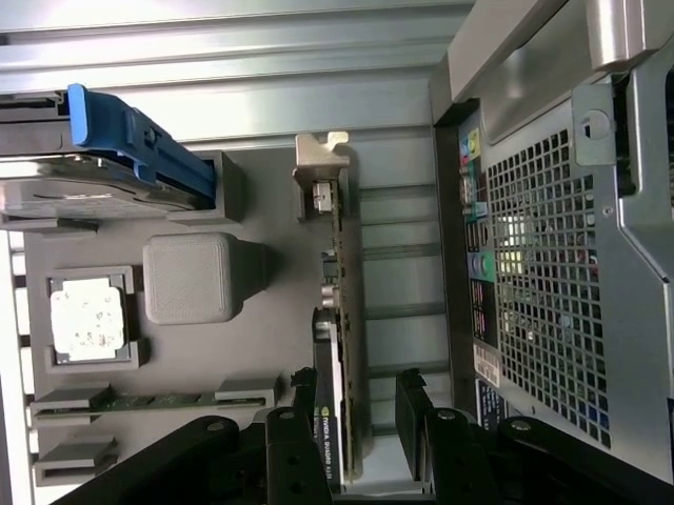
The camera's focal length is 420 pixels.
I'm wondering how far pixel <499, 242> is from the gpu at <343, 315>. Answer in a sentence.

I get 0.090 m.

Is the silver bracket at <319, 163> nearer the camera than the gpu at <343, 315> is? True or false?

True.

Give the 3D distance separating the silver bracket at <319, 163> and pixel <373, 124>. Tell me briefly.

roughly 0.139 m

Please tell me the depth of pixel <390, 481> as seen from the camera. Tell me briefly.

Approximately 0.281 m.

In terms of depth, which comes first from the camera: pixel <373, 124> or pixel <219, 462>? Answer in a sentence.

Pixel <219, 462> is the nearer one.

